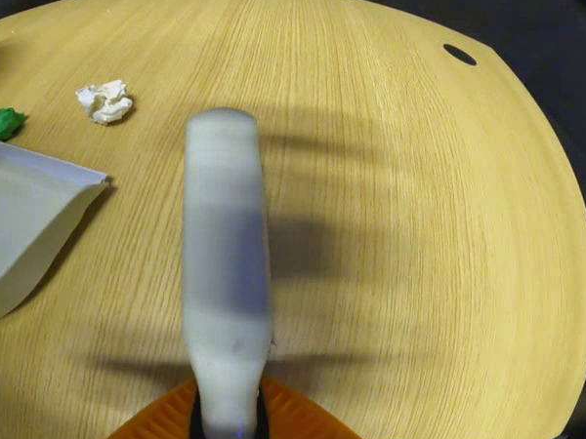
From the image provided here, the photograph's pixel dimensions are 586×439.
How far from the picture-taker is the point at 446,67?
0.270m

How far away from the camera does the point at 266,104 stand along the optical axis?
192mm

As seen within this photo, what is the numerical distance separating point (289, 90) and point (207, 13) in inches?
6.25

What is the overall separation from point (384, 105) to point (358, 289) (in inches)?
5.96

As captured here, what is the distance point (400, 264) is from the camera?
16.1cm

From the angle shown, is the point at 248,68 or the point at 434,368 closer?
the point at 434,368

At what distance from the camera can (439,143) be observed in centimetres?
20.8

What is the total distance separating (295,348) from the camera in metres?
0.135

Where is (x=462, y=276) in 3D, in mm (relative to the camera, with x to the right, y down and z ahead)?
(104, 35, 165)

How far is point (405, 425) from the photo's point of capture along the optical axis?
0.126 m

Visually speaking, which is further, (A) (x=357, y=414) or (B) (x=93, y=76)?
(B) (x=93, y=76)

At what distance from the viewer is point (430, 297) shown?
0.511 ft

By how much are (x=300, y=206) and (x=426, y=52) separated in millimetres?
276

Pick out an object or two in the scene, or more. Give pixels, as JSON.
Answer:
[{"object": "broom", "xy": [226, 247]}]

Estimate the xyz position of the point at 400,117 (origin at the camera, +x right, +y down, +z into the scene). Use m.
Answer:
(0.083, -0.084, 0.211)

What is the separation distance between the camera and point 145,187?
0.509 ft

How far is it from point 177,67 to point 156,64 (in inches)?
0.73
